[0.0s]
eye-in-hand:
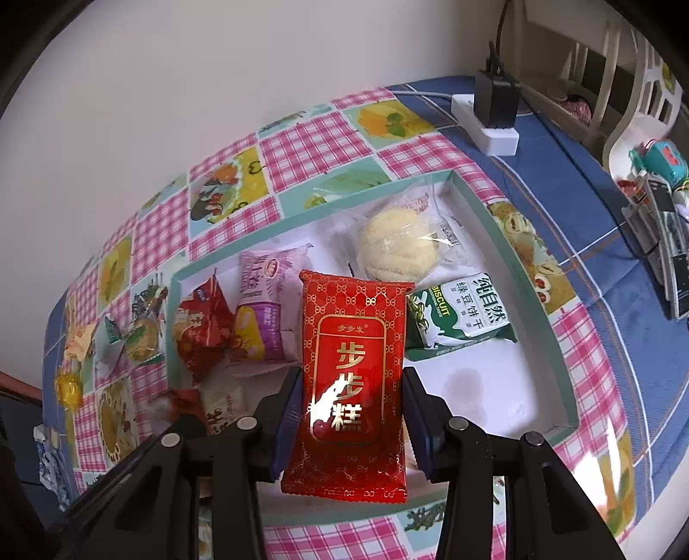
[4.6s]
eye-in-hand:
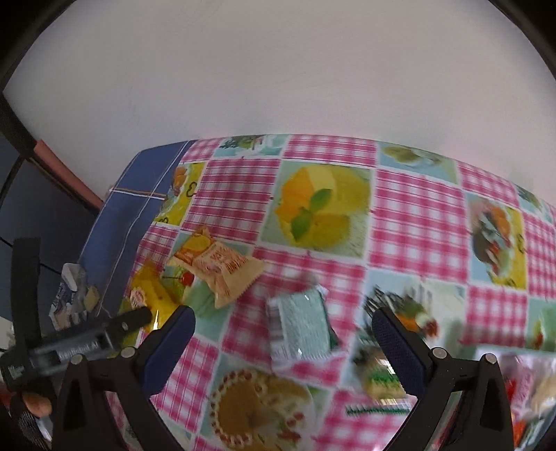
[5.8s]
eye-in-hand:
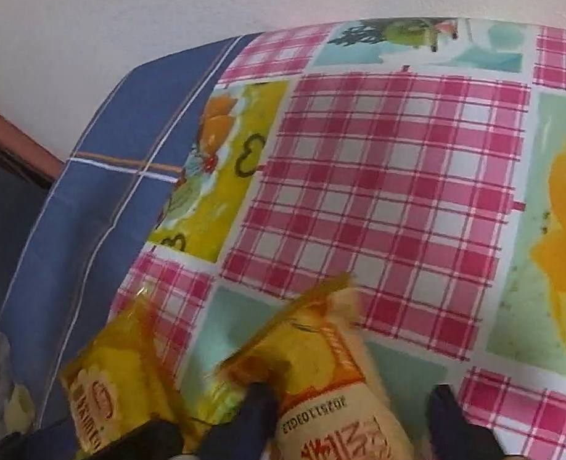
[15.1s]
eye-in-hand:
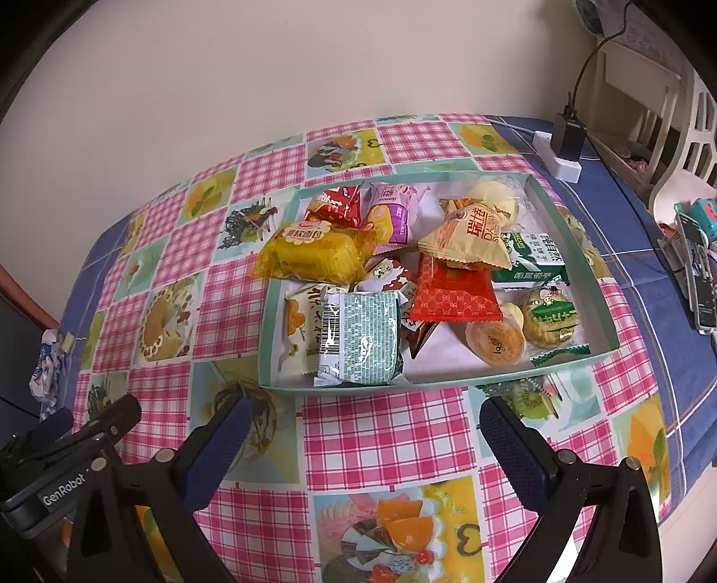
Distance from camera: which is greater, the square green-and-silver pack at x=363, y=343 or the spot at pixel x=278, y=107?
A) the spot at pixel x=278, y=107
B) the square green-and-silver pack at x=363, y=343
A
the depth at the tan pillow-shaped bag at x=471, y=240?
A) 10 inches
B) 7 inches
B
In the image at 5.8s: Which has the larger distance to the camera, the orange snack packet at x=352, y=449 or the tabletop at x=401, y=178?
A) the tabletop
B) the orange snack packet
A
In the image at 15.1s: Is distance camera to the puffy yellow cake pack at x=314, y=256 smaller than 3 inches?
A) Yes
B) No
B
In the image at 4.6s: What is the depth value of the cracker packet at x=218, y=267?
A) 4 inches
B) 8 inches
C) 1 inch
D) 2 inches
B
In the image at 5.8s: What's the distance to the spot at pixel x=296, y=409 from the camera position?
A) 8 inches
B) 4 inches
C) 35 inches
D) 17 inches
B
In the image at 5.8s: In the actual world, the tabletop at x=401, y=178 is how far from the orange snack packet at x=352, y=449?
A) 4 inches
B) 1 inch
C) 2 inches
A
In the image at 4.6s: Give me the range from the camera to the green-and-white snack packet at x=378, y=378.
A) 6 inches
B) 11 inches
A
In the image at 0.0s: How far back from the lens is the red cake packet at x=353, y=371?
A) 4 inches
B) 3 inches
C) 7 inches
A
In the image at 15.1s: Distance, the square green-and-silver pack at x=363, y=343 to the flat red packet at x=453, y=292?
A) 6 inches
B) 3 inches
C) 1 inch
B
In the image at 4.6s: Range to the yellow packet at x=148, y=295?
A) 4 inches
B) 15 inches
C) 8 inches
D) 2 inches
C
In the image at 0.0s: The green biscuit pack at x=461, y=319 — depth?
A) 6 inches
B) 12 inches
A
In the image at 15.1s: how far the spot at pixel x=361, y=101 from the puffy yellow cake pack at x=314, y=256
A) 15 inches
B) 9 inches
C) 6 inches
A
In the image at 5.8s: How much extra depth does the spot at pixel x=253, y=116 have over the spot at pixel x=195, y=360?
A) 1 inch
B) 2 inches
B
